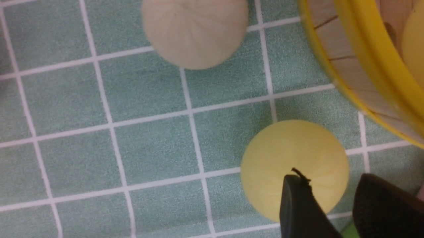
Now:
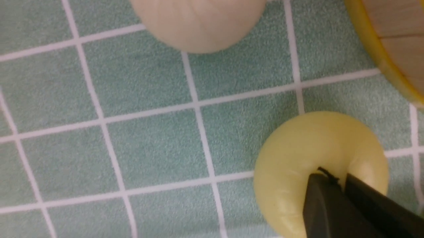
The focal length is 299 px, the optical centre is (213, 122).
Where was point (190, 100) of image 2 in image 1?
[185, 108]
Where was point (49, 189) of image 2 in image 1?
[60, 186]
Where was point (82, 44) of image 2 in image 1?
[99, 61]
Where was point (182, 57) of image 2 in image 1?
[179, 73]
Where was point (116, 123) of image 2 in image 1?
[122, 127]
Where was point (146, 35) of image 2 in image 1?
[152, 55]
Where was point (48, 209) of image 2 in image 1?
[57, 204]
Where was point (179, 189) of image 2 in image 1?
[174, 185]
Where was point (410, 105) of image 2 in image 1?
[359, 112]
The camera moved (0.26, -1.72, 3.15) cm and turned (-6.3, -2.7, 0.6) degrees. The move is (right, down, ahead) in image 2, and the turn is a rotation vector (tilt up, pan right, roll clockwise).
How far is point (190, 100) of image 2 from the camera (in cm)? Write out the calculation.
Same point in image 1: (185, 108)
Lens distortion: small
With the camera's turn undone = (185, 108) rotated by (6.3, 2.7, -0.6) degrees = (199, 75)
Disparity in y = 75 - 100 = -25 px
Pixels from centre = 75 - 122 = -47 px
Depth = (focal length × move down - pixels from centre × move ahead) / disparity = (299 × (-1.72) - (-47) × 3.15) / (-25) = (-514.28 - (-148.05)) / (-25) = -366.23 / (-25) = 14.6 cm
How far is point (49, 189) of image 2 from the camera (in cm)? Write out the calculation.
Same point in image 1: (60, 186)
Lens distortion: small
With the camera's turn undone = (60, 186) rotated by (6.3, 2.7, -0.6) degrees = (80, 153)
Disparity in y = 153 - 189 = -36 px
Pixels from centre = 153 - 122 = 31 px
Depth = (focal length × move down - pixels from centre × move ahead) / disparity = (299 × (-1.72) - 31 × 3.15) / (-36) = (-514.28 - 97.65) / (-36) = -611.93 / (-36) = 17.0 cm
